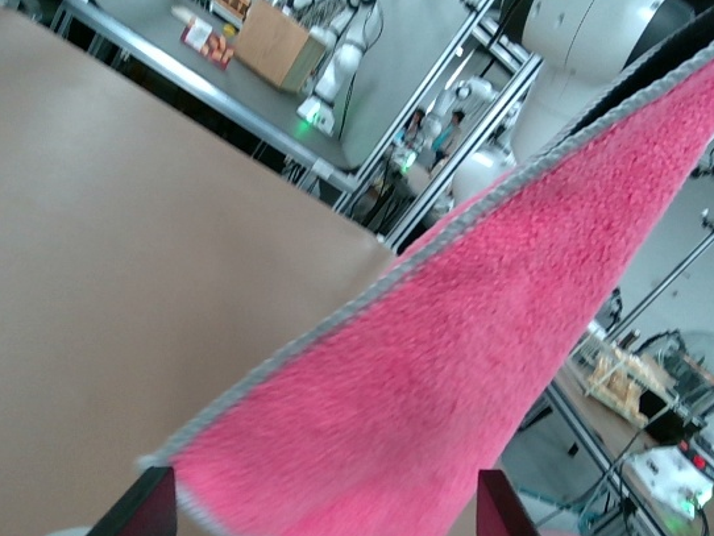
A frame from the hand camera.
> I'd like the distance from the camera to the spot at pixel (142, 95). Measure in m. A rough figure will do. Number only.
1.3
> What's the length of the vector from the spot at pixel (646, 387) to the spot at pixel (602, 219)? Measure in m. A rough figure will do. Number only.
1.9
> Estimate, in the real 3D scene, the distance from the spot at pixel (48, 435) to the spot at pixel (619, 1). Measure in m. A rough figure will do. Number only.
0.7
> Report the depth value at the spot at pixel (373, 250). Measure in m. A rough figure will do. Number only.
1.5
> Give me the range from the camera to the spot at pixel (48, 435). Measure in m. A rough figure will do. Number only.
0.4
